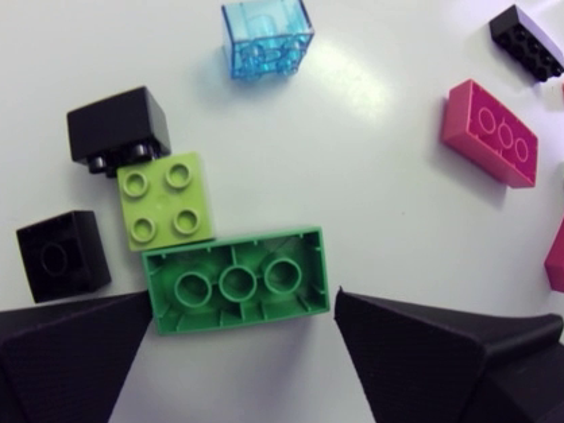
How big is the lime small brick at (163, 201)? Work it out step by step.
Actual span ≈ 3.1 cm
Edge pixels: (157, 159), (171, 245)
Apparent span = sqrt((171 - 157)^2 + (245 - 159)^2) = 87 px
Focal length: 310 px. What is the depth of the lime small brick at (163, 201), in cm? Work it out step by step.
Depth = focal length * actual span / apparent span = 310 * 3.1 / 87 = 11.0 cm
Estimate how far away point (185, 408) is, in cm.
12.8
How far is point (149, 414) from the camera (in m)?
0.127
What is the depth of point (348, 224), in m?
0.127
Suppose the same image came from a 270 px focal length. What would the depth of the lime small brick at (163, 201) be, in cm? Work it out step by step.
Depth = focal length * actual span / apparent span = 270 * 3.1 / 87 = 9.6 cm
